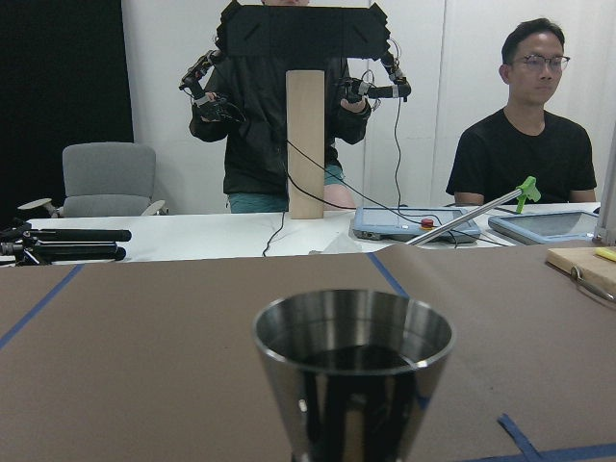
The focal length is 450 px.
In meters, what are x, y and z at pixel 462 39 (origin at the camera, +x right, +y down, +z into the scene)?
(0.856, -1.078, 2.487)

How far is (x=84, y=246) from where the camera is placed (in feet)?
2.802

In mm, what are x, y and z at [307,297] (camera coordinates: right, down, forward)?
(-1, 34, 239)

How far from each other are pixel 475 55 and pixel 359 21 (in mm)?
1681

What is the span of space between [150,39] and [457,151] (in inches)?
62.57

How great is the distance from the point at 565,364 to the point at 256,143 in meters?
1.316

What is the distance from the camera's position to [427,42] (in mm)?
2463

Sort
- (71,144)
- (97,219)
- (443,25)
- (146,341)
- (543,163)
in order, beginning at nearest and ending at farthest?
(146,341), (97,219), (543,163), (71,144), (443,25)

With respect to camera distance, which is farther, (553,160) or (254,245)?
(553,160)

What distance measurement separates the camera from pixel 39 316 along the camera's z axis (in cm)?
46.4

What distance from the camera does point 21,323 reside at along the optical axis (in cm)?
44.8

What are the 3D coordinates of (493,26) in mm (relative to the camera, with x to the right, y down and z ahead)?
(1031, -1157, 2493)

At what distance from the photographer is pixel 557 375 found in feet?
1.192

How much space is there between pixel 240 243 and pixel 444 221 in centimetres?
50.4

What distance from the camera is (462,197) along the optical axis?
1.543m

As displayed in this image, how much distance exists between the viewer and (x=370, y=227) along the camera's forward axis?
107.7 centimetres

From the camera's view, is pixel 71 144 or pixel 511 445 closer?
pixel 511 445

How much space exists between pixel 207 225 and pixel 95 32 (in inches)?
57.27

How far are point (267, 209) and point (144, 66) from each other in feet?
3.885

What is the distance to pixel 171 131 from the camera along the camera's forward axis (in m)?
2.338

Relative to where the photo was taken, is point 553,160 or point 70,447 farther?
point 553,160

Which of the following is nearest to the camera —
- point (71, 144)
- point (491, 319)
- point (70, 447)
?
point (70, 447)

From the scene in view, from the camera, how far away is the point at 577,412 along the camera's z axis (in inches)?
12.64
